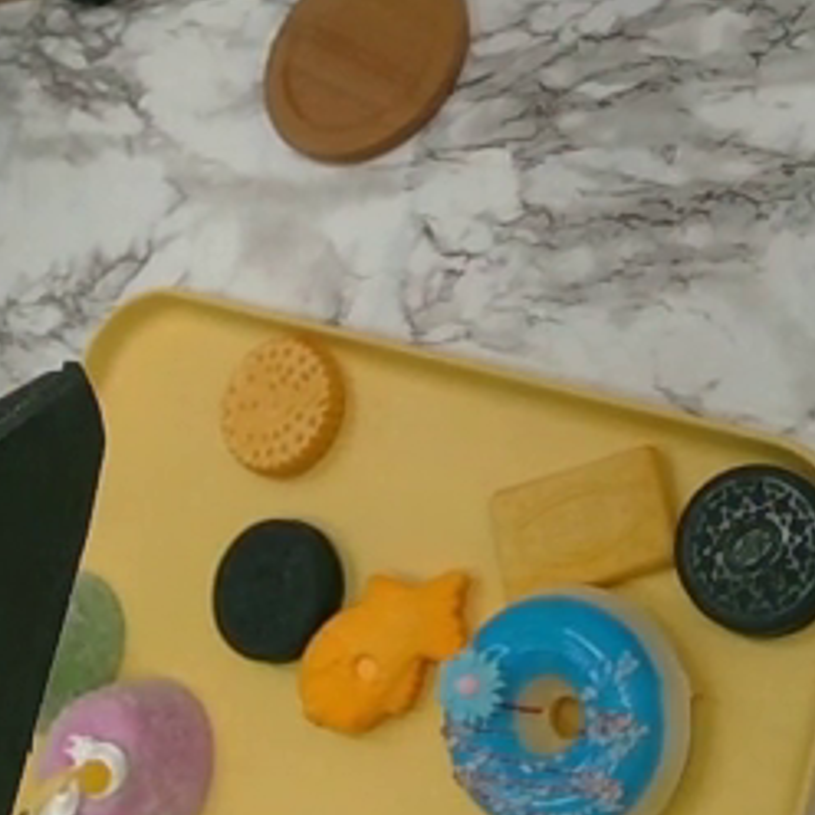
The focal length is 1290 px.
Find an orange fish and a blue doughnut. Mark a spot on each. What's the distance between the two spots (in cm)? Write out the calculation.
Orange fish: at (363, 662), depth ≈ 38.9 cm
Blue doughnut: at (583, 645), depth ≈ 34.2 cm
Offset in the image plane ≈ 6.7 cm
Depth offset = 38.9 − 34.2 = 4.7 cm
Straight-line distance = √(offset in the image plane² + depth offset²) = √(6.7² + 4.7²) = 8.2 cm
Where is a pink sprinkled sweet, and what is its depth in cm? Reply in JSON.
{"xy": [129, 744], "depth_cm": 39.9}
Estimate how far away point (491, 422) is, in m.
0.415
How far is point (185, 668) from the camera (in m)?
0.435
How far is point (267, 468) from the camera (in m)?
0.437
